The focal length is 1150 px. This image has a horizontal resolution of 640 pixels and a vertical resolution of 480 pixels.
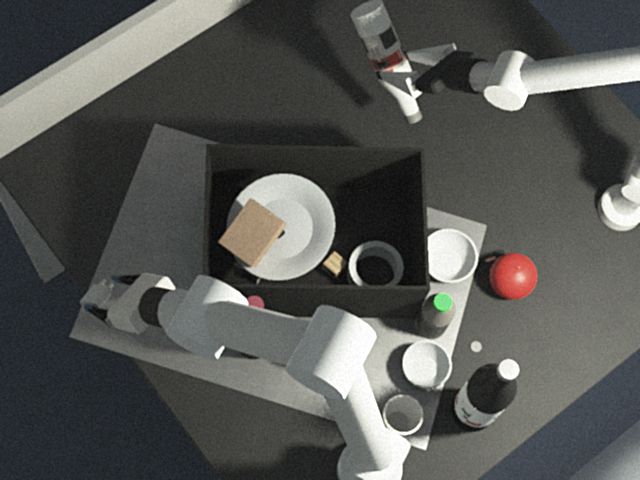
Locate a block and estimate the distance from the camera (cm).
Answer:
(334,265), 206.9 cm

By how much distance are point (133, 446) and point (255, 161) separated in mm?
918

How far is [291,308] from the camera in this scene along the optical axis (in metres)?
2.016

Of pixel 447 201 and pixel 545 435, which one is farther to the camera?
pixel 545 435

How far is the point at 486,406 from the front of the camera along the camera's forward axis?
6.031 ft

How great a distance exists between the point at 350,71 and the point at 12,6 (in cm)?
120.2

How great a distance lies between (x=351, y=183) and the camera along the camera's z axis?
2141 millimetres

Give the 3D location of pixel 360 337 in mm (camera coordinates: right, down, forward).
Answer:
(50, 121, 1423)

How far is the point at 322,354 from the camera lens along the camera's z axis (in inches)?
55.27

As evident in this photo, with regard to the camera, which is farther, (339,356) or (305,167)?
(305,167)

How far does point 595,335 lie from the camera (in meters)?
2.091

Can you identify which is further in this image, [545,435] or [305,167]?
[545,435]

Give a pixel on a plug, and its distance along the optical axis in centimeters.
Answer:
(98, 294), 176.2 centimeters

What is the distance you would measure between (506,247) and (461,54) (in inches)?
15.77

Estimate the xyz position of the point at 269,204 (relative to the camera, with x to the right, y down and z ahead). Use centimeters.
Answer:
(-8.9, -6.2, 202.1)

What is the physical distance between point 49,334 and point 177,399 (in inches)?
32.56

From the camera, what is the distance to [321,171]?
2.088 meters

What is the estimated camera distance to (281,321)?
1.484 metres

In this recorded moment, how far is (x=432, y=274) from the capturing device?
2.073 m
